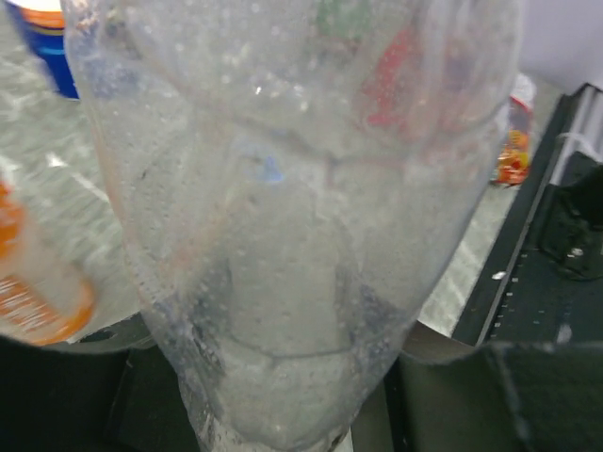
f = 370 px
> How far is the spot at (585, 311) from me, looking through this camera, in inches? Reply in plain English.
Roughly 15.6 inches.
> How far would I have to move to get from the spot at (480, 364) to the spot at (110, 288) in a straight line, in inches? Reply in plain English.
Close to 13.4 inches.
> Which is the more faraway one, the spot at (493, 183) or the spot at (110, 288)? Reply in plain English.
The spot at (493, 183).
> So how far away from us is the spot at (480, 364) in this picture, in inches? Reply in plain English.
Its depth is about 1.5 inches.
